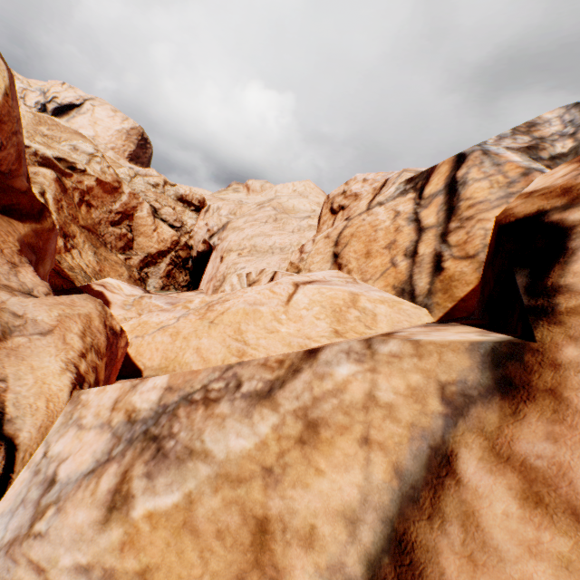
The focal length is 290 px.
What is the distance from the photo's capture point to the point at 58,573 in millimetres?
2979

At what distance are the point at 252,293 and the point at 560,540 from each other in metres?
9.77

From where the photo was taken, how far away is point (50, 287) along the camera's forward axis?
7.46 meters

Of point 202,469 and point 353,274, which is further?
point 353,274

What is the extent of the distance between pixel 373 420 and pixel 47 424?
5059mm

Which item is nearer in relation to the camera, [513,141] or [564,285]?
[564,285]

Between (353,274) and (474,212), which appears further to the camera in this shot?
(353,274)

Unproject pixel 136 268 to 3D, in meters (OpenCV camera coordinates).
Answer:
(-12.75, -1.77, 24.08)

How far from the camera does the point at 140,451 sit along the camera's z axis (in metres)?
3.50

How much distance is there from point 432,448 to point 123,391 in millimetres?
4470

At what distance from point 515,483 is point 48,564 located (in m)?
4.53

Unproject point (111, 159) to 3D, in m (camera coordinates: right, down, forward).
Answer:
(-18.96, -13.78, 30.72)

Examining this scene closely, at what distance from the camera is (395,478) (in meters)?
2.70

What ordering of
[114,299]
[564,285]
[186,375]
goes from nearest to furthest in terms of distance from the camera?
[564,285], [186,375], [114,299]

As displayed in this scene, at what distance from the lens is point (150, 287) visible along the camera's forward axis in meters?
25.3

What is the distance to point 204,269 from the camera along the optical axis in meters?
28.4

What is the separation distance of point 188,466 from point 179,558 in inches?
31.3

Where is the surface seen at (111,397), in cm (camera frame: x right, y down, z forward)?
(-289, 173, 468)

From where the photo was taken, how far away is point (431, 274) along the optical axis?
9.33m

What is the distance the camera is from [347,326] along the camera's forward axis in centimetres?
898

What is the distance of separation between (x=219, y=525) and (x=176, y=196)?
30.0m

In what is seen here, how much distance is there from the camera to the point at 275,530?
286 centimetres

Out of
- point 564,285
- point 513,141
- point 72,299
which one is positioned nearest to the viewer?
point 564,285
